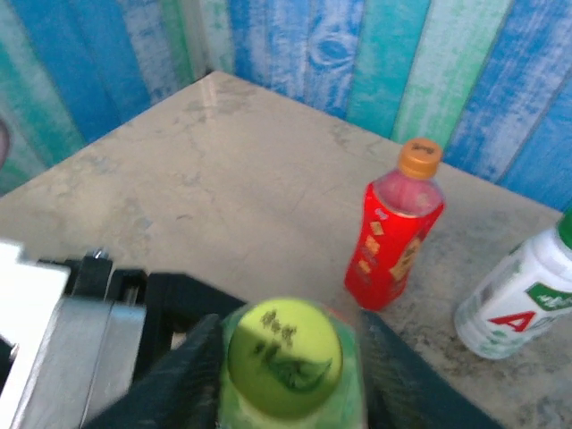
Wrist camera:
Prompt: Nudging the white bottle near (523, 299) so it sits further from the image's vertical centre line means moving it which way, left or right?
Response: right

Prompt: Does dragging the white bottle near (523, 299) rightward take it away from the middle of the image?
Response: yes

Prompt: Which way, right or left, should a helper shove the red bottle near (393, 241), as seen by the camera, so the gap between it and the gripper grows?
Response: right

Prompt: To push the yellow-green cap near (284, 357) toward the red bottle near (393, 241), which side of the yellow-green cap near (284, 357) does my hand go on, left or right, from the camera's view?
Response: left

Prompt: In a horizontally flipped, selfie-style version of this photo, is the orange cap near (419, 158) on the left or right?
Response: left

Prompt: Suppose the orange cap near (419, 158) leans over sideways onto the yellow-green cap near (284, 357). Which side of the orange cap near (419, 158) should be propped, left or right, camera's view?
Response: left

